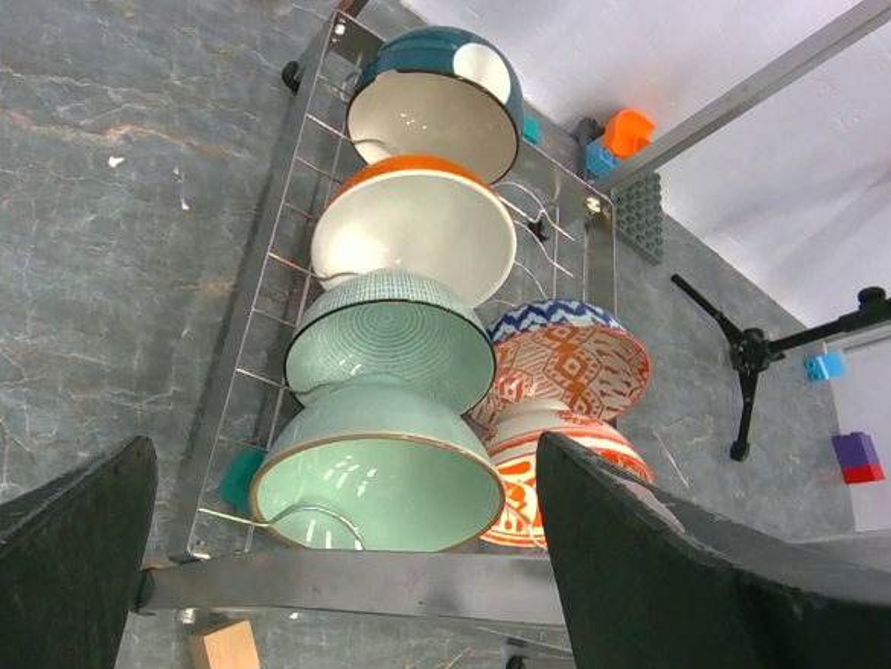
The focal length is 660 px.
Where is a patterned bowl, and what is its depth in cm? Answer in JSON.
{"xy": [392, 326], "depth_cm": 32.3}
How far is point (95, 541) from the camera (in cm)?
11.3
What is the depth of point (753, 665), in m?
0.069
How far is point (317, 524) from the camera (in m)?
0.346
